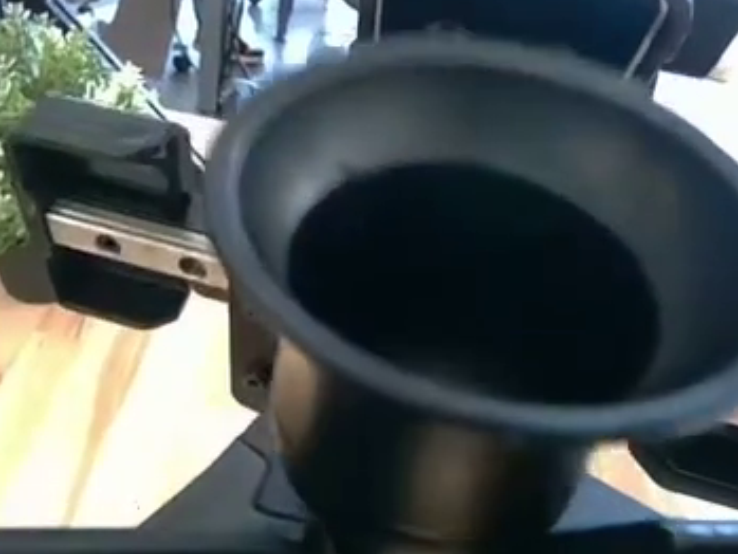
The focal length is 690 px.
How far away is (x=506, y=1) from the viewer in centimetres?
10.6

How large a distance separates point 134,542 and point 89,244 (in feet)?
0.400

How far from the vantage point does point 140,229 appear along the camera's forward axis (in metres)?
0.139

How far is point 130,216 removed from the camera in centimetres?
14.3

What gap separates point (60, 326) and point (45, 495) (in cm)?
14.6

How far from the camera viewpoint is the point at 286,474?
2.62 inches

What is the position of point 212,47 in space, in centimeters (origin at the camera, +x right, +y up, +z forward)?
(-39.2, 57.3, 168.1)

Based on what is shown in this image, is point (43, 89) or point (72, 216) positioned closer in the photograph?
point (72, 216)

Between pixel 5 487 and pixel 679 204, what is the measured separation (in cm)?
45.7

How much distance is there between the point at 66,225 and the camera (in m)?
0.141

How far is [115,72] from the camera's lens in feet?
1.483

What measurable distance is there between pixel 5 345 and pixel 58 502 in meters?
0.142

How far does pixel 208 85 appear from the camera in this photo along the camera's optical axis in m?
1.774

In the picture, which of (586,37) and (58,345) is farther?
(58,345)

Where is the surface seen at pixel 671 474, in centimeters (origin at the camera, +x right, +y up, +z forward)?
(6.6, -4.3, 15.7)

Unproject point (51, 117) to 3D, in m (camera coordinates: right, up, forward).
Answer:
(-0.061, 0.031, 0.126)

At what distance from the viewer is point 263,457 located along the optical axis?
0.070 m

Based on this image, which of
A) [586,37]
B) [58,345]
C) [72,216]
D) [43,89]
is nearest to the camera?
[586,37]

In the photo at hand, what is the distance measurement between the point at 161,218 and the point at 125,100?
1.158ft

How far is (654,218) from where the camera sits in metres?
0.082

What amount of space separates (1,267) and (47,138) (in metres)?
0.450

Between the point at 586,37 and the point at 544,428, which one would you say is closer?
the point at 544,428

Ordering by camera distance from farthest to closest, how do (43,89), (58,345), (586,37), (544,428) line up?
(58,345) → (43,89) → (586,37) → (544,428)
